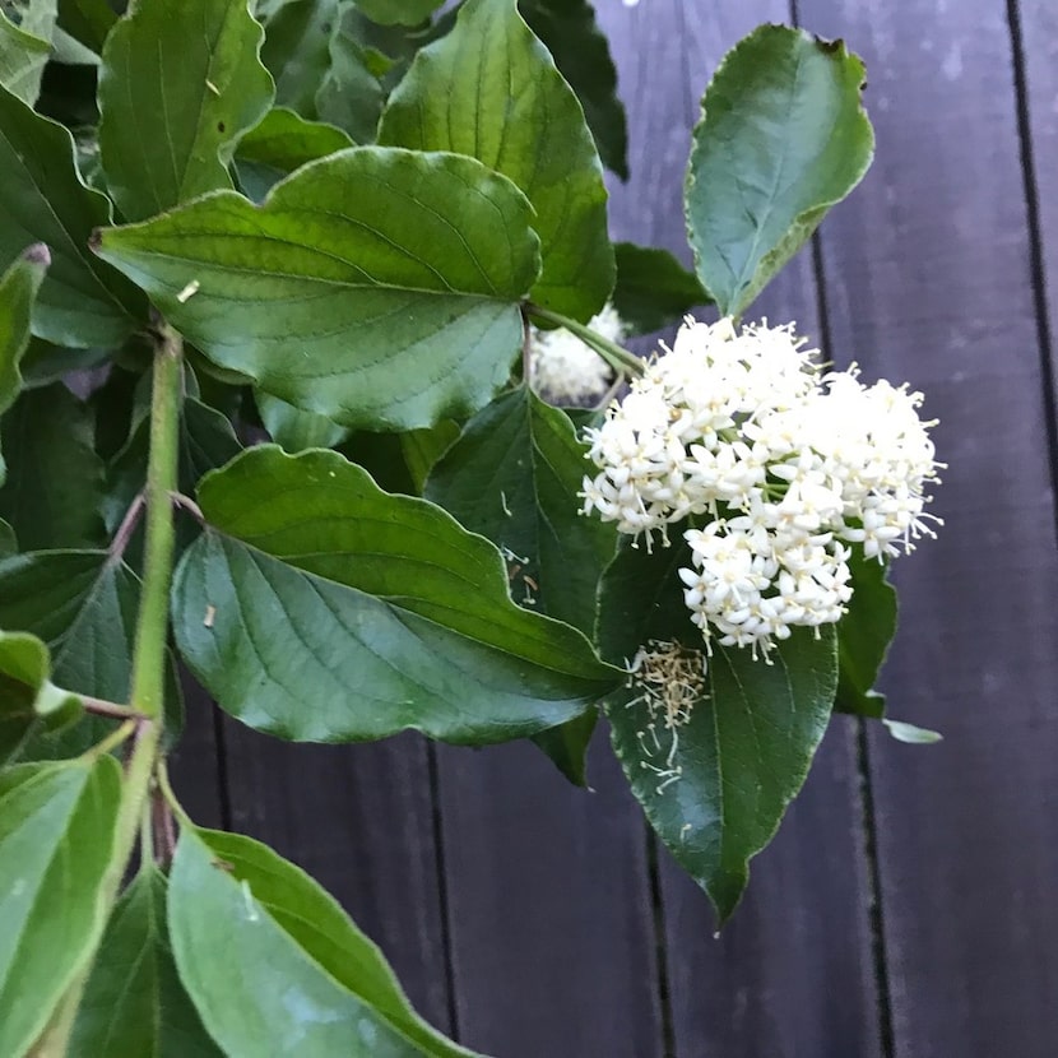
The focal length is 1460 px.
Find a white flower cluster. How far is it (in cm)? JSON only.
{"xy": [762, 476], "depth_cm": 26.3}
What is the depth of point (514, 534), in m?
0.305
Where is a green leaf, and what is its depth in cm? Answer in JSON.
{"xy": [352, 284], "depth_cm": 27.1}
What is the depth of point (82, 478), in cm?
30.9
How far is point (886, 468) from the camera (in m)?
0.267
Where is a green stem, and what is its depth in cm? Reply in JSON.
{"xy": [158, 527], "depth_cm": 27.9}
